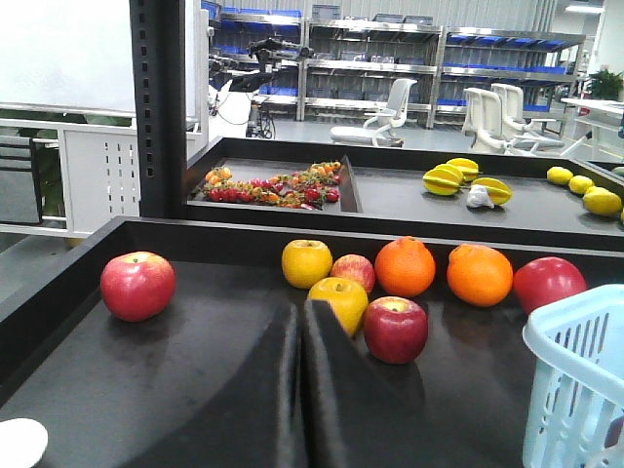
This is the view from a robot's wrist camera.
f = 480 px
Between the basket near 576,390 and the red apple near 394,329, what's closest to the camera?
The basket
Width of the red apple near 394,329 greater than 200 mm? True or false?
False
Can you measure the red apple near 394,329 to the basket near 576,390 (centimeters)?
Approximately 21.6 cm
